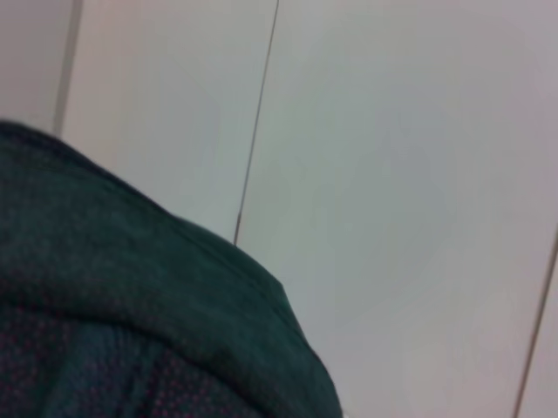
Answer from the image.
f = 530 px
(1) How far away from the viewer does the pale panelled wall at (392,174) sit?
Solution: 52.3 centimetres
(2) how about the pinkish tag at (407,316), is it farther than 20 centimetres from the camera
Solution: no pinkish tag in view
